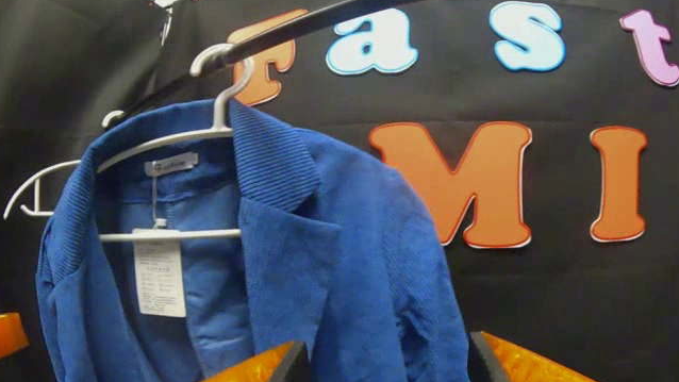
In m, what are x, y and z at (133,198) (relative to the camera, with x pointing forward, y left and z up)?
(0.292, 0.205, -0.007)

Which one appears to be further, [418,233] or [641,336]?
[641,336]

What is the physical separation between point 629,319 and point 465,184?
62.2 cm

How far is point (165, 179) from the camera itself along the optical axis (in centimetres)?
29.6

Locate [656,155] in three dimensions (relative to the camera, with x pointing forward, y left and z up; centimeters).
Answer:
(57.2, -78.9, 10.8)

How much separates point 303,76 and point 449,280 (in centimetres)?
74.0

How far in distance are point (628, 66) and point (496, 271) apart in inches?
28.39

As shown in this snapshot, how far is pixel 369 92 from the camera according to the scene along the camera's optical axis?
80.7 cm

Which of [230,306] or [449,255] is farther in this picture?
[449,255]

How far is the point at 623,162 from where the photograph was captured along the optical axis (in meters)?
0.61

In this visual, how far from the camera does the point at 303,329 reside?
268mm

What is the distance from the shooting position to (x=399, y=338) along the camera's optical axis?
0.992 ft

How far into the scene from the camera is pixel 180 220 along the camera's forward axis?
300mm

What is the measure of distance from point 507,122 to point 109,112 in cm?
111.9

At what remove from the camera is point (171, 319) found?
0.957 feet

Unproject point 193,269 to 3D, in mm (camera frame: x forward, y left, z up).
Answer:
(300, 144, -85)

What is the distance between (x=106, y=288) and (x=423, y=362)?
0.32 meters

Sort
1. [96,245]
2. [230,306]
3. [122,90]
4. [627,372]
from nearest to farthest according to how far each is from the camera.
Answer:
1. [96,245]
2. [230,306]
3. [627,372]
4. [122,90]

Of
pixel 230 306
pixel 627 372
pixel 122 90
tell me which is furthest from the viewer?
pixel 122 90

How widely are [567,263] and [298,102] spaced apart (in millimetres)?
817

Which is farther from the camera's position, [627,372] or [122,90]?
[122,90]

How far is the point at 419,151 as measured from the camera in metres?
0.76

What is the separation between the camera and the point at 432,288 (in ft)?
1.00
